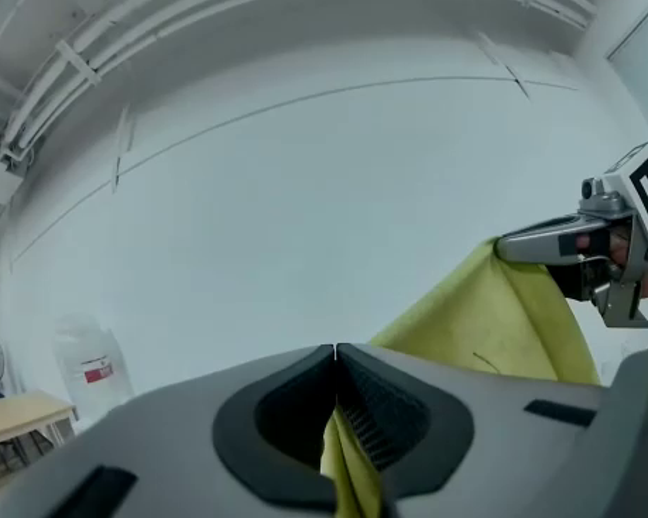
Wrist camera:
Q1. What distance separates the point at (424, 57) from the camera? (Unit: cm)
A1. 83

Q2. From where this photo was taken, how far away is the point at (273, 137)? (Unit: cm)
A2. 84

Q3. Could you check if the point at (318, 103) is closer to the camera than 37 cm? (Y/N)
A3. N

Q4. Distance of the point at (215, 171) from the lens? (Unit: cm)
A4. 85

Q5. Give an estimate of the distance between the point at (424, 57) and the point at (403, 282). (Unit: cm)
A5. 126

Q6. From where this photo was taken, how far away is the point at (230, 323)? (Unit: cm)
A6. 77

